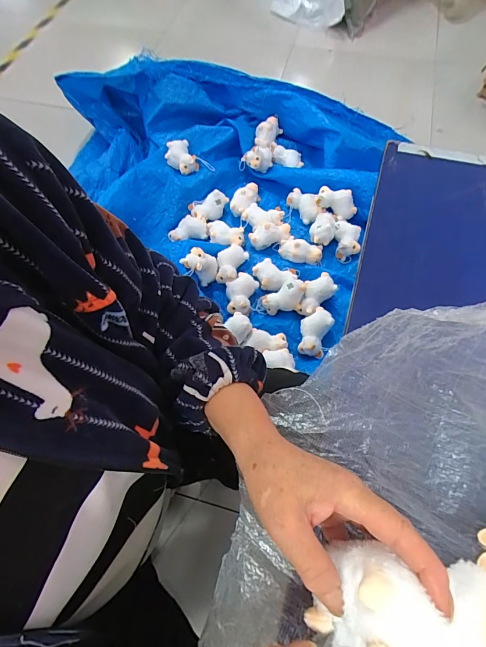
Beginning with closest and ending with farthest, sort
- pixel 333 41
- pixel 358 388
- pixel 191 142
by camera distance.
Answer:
pixel 358 388, pixel 191 142, pixel 333 41

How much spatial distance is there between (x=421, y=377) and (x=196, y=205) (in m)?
0.866

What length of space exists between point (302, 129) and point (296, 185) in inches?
7.32

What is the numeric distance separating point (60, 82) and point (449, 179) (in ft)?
3.618

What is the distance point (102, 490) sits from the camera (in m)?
0.246

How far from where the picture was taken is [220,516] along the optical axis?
0.756m

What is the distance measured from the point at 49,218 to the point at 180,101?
101.7 cm

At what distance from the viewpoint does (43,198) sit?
209mm

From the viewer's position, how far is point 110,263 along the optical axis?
0.248 metres

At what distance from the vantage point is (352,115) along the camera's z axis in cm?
110.1

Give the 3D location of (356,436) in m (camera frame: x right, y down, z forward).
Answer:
(0.098, 0.097, 0.297)

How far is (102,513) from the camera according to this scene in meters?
0.254

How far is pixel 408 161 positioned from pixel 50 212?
0.420 metres

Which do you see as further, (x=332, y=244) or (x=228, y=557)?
(x=332, y=244)

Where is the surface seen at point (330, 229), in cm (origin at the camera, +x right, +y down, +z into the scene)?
(24.5, -26.5, 97.0)

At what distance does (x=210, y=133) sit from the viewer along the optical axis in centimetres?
106.1

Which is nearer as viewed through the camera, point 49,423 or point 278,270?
point 49,423

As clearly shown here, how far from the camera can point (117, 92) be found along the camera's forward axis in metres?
1.141

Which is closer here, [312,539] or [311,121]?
[312,539]

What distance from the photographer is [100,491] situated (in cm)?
24.5

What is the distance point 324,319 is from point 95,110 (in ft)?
3.111

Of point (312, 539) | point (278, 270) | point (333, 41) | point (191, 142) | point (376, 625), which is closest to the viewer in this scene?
point (376, 625)

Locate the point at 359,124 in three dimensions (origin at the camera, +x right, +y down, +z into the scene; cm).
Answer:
(37.2, -63.5, 110.2)
